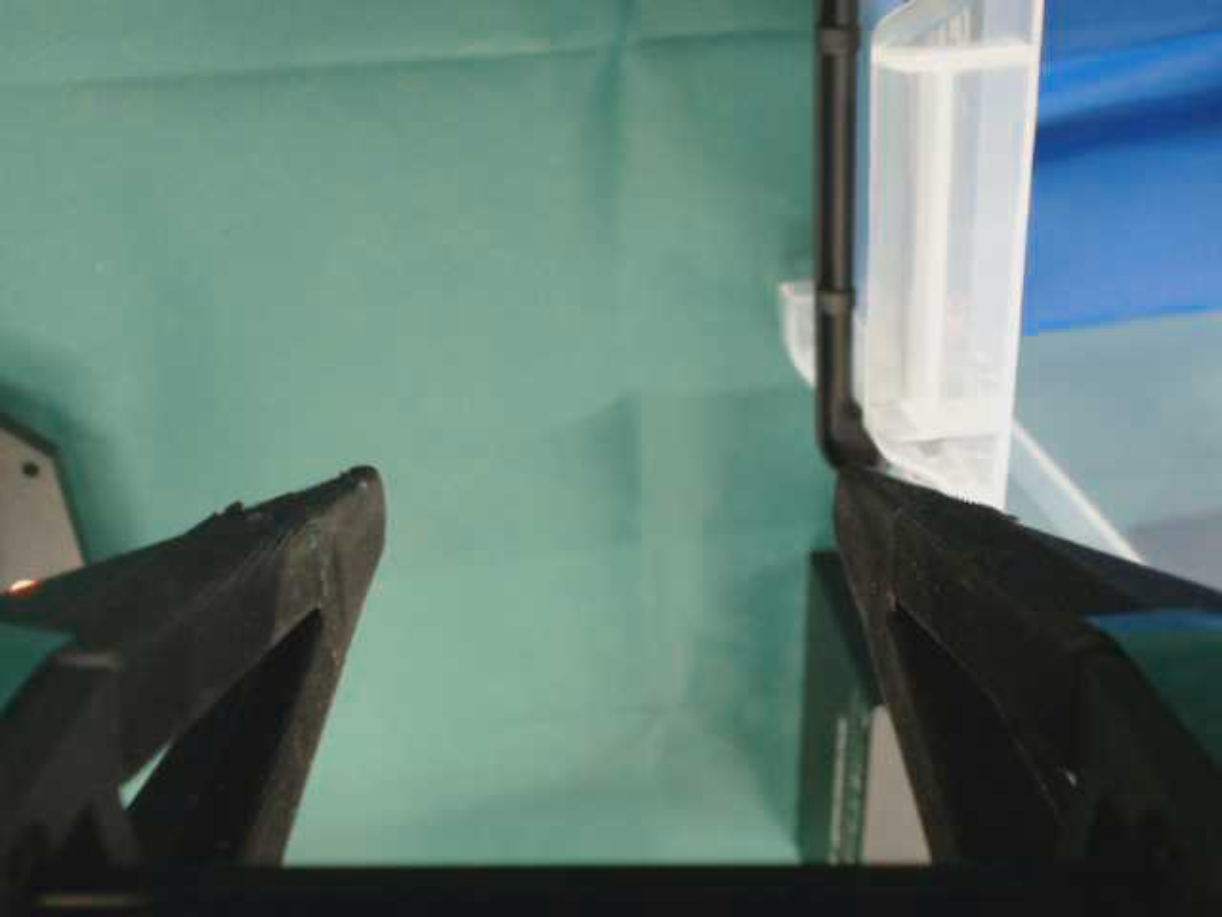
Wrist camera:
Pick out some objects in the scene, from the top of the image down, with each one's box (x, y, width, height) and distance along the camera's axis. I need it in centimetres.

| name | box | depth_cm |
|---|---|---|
| black rod | [813, 0, 65, 468] | 30.4 |
| clear plastic package | [859, 0, 184, 506] | 21.0 |

